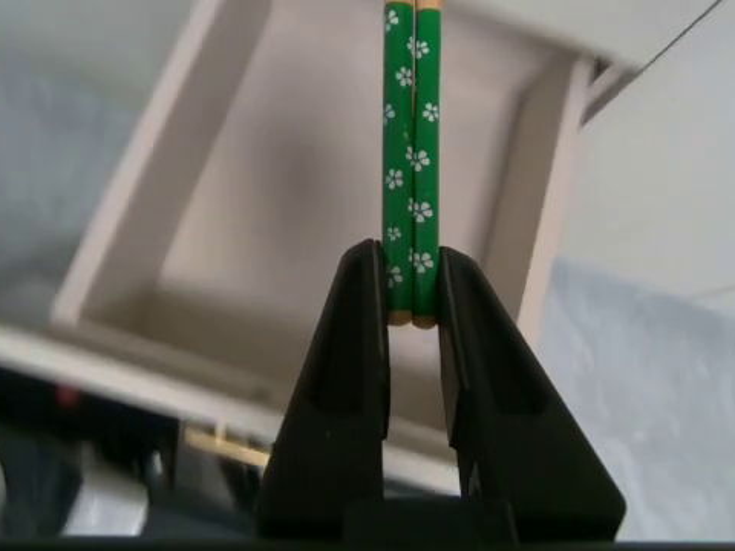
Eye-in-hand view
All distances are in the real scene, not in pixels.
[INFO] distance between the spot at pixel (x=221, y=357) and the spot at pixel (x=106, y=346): 16 cm
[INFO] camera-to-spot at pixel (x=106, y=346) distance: 35 cm
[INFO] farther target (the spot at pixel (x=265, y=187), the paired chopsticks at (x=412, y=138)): the spot at pixel (x=265, y=187)
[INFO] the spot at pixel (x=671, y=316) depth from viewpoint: 94 cm
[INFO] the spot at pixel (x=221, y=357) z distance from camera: 50 cm
